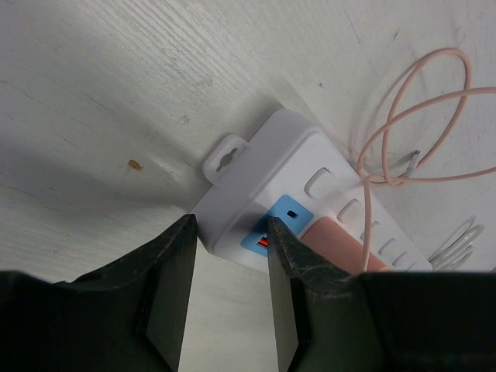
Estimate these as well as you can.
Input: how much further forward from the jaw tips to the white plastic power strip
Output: Around 13 millimetres to go.
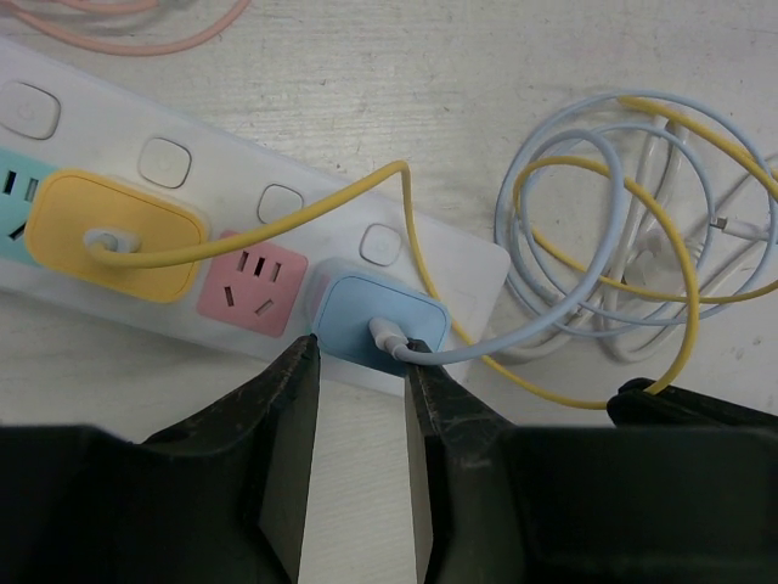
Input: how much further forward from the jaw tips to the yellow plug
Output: Around 31 millimetres to go.
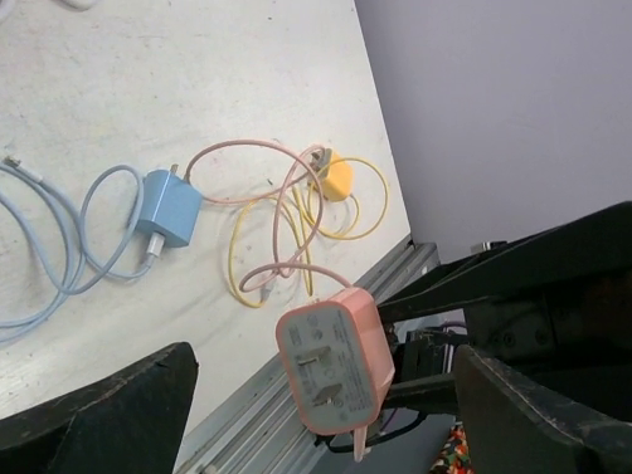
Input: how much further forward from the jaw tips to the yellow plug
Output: Around 359 millimetres to go.
